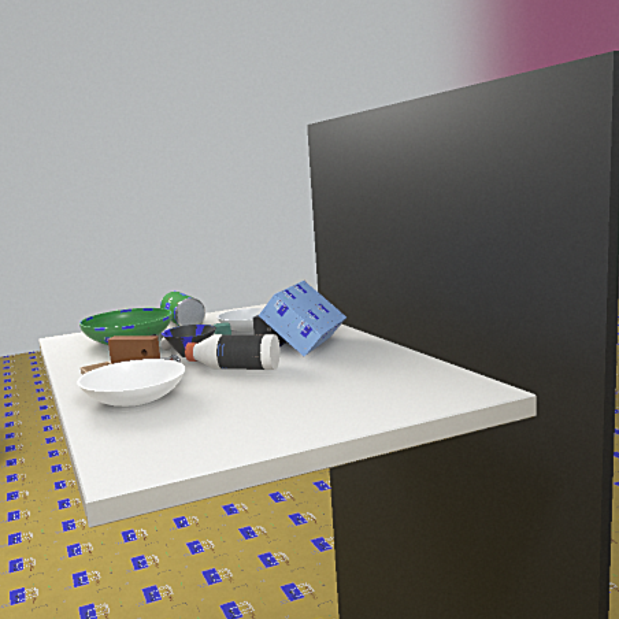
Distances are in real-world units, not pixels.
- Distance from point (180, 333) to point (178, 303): 173 mm
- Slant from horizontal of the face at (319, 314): 42 deg
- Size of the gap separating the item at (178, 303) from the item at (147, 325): 12 mm
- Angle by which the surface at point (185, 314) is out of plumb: 0 deg
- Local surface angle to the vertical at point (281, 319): 0 deg
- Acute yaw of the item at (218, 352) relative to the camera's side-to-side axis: 13 deg
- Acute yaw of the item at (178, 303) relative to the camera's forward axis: 27 deg
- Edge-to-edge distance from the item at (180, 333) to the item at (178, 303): 151 mm
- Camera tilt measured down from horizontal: 11 deg
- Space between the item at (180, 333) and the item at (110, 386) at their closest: 108 mm
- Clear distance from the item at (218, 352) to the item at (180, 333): 29 mm
